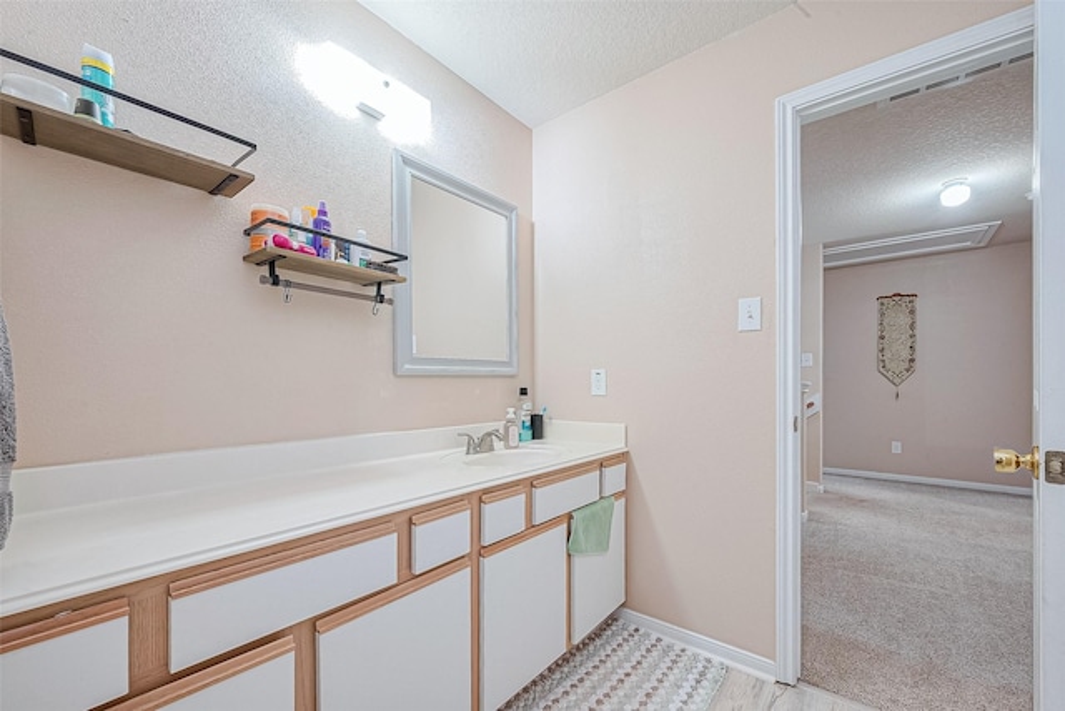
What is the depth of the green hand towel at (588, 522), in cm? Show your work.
Edge pixels: (601, 498), (600, 554)
Real size: about 21.0 cm
Size in pixels = sqrt((601 - 600)^2 + (554 - 498)^2) = 56 px
Focal length: about 460 px
Distance = focal length * real size / size in pixels = 460 * 21.0 / 56 = 172.5 cm
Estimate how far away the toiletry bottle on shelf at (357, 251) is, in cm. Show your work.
Edge pixels: (360, 228), (359, 266)
Real size: about 12.5 cm
Size in pixels = sqrt((360 - 359)^2 + (266 - 228)^2) = 38 px
Distance = focal length * real size / size in pixels = 460 * 12.5 / 38 = 151.3 cm
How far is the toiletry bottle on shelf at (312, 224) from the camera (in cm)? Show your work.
Edge pixels: (312, 206), (316, 255)
Real size: about 15.0 cm
Size in pixels = sqrt((316 - 312)^2 + (255 - 206)^2) = 49 px
Distance = focal length * real size / size in pixels = 460 * 15.0 / 49 = 140.8 cm
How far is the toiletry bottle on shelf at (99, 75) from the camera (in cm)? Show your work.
Edge pixels: (99, 48), (100, 123)
Real size: about 16.4 cm
Size in pixels = sqrt((100 - 99)^2 + (123 - 48)^2) = 75 px
Distance = focal length * real size / size in pixels = 460 * 16.4 / 75 = 100.6 cm
